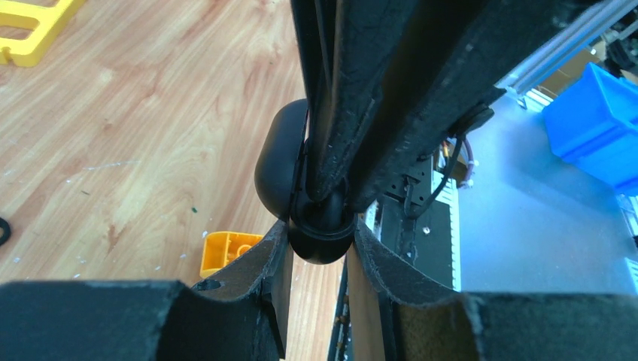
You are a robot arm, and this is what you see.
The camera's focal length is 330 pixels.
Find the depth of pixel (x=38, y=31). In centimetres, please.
31.0 centimetres from the camera.

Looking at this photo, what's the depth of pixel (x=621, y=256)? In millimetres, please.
It's 523 millimetres away.

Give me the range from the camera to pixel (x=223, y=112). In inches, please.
Close to 14.4 inches.

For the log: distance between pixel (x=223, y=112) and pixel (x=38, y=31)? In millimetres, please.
I'd say 183 millimetres.

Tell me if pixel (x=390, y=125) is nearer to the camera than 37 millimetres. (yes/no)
no

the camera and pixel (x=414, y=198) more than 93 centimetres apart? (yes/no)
no

